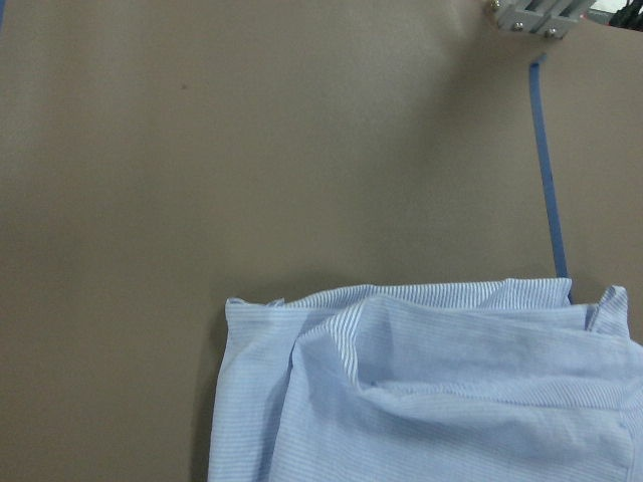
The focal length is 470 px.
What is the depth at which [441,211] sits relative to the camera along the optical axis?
0.34 metres

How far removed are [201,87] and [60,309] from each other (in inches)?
6.60

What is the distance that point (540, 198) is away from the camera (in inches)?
14.20

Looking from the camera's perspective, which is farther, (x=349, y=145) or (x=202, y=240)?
(x=349, y=145)

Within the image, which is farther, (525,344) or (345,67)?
(345,67)

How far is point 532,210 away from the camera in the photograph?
0.36 m

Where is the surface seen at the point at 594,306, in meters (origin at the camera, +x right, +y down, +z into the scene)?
(0.200, 0.046, 0.343)

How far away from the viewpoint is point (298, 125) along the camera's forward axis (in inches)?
12.97

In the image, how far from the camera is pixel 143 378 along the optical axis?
0.27m

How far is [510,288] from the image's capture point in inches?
13.04

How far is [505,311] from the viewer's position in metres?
0.33

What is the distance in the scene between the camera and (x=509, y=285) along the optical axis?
0.33 meters

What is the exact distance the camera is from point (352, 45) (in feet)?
1.17

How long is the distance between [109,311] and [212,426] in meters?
0.09

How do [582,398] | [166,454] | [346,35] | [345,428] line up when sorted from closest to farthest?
[166,454] < [345,428] < [582,398] < [346,35]

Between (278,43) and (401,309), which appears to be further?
(278,43)

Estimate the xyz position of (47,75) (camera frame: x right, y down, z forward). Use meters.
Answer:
(-0.175, -0.107, 0.297)

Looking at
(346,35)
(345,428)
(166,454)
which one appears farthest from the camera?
(346,35)

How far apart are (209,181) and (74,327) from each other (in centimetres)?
11.8

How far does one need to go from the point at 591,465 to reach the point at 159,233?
1.001ft

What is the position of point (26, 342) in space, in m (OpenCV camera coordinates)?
(-0.162, 0.055, 0.256)

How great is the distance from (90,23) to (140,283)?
18.2cm

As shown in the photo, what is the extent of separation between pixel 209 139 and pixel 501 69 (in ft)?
0.81
